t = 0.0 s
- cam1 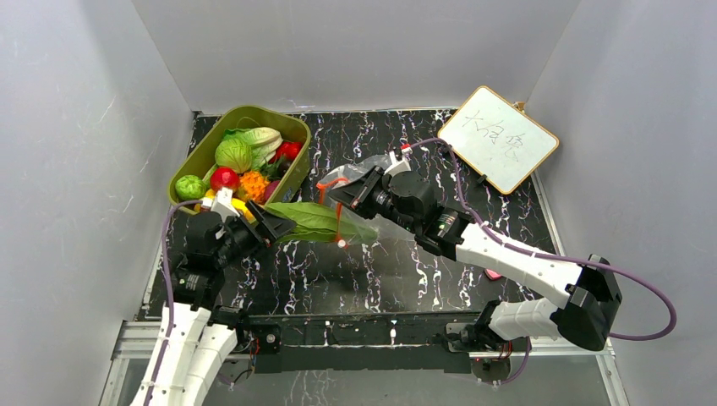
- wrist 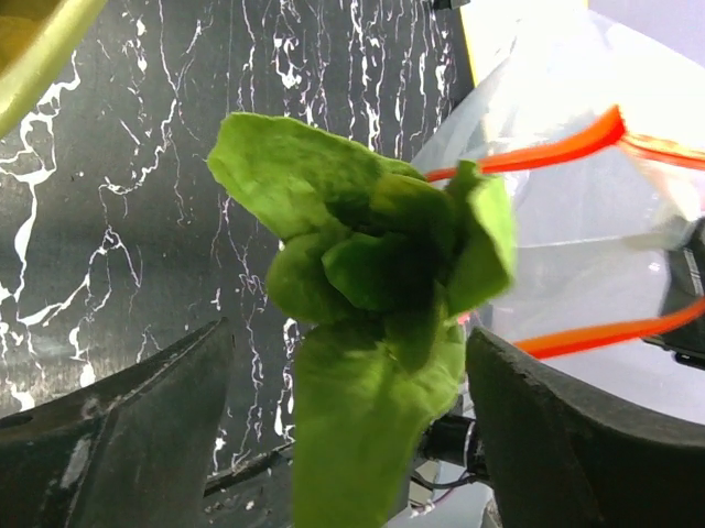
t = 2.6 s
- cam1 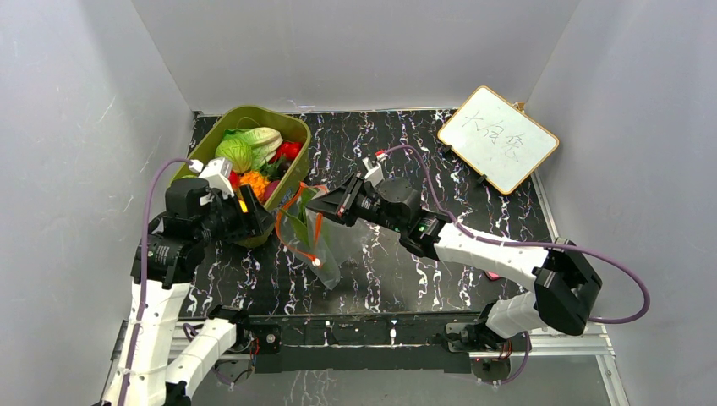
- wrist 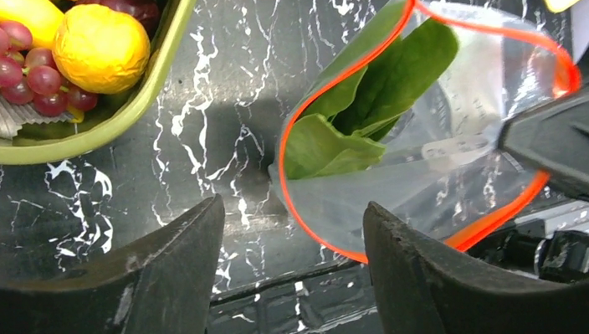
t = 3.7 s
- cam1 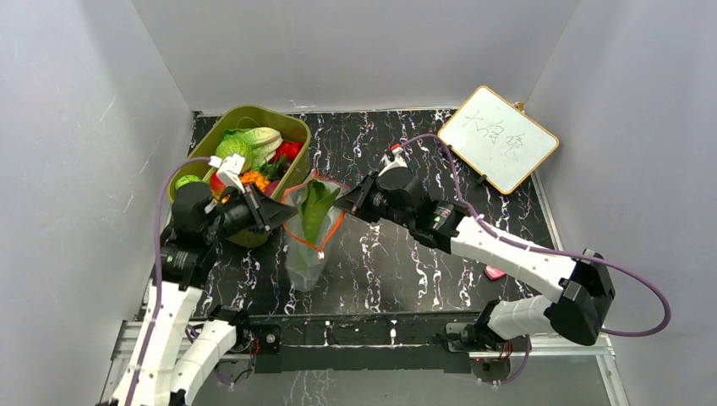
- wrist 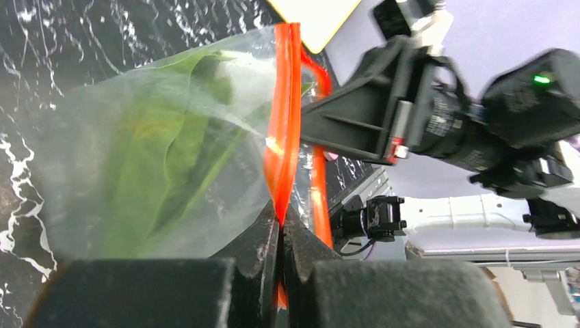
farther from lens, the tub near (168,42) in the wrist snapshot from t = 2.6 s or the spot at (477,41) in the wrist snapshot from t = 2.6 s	The tub near (168,42) in the wrist snapshot from t = 2.6 s.
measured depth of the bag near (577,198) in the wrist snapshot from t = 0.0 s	17.1 centimeters.
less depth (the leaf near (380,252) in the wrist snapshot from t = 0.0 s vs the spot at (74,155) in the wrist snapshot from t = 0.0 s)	The leaf near (380,252) in the wrist snapshot from t = 0.0 s.
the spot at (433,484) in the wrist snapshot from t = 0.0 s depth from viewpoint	62.3 centimeters.
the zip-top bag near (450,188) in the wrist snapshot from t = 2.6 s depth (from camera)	18.2 centimeters.
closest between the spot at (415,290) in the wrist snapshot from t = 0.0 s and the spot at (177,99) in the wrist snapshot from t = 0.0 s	The spot at (415,290) in the wrist snapshot from t = 0.0 s.
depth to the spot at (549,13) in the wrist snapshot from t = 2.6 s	64.2 centimeters.
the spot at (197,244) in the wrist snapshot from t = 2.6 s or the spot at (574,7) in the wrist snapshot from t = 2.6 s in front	The spot at (197,244) in the wrist snapshot from t = 2.6 s.
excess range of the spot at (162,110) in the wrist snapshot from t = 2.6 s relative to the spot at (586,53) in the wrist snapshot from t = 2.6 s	16.5 centimeters.
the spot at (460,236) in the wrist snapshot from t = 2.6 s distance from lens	18.2 centimeters.
